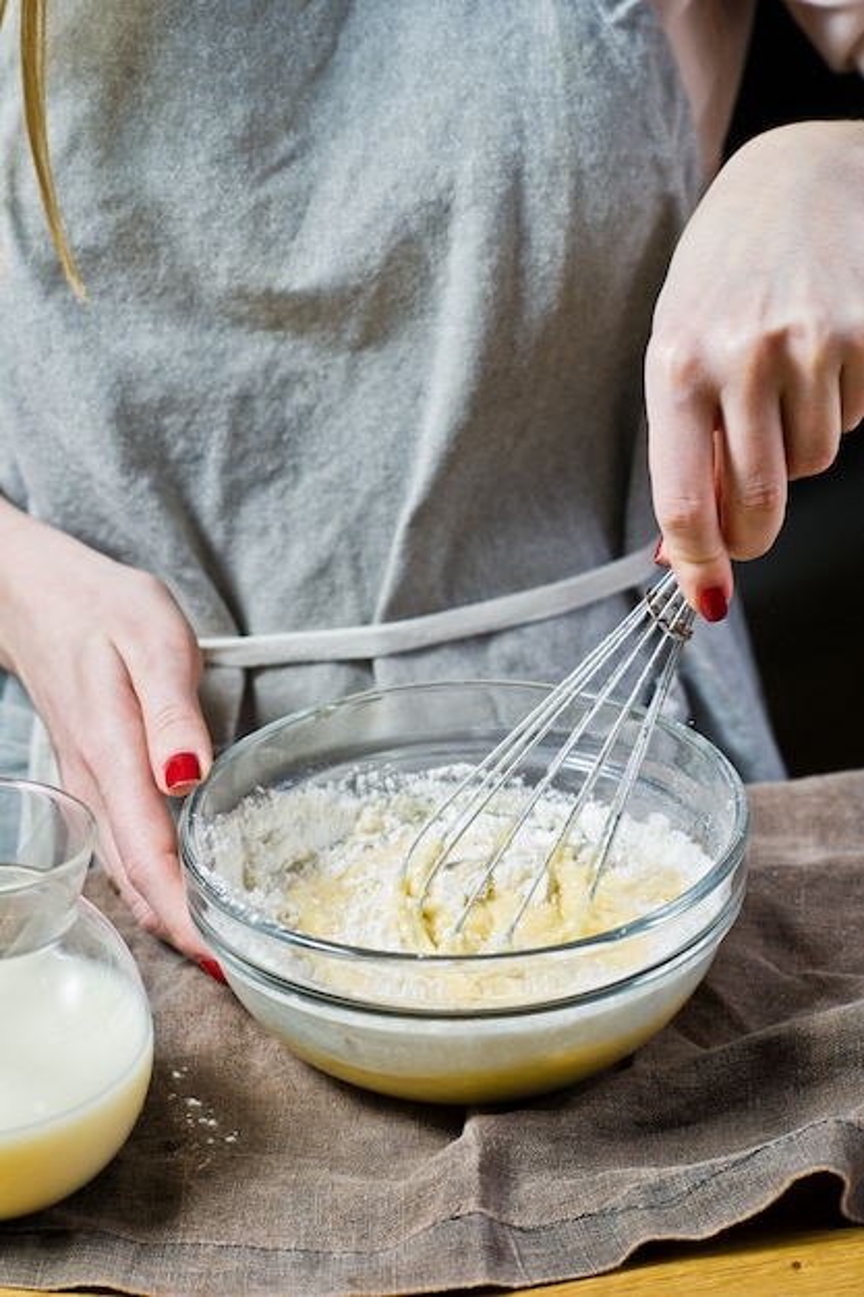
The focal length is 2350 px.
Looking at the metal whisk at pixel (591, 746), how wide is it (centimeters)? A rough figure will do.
about 5 cm
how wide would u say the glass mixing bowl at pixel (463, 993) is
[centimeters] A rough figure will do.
about 19 cm
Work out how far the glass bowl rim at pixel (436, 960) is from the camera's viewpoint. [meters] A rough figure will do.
about 0.78 m
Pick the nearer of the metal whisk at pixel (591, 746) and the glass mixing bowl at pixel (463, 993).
the glass mixing bowl
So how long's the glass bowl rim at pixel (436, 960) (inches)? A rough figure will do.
about 8 in
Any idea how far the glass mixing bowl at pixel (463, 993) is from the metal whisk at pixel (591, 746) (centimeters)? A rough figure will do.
about 20 cm
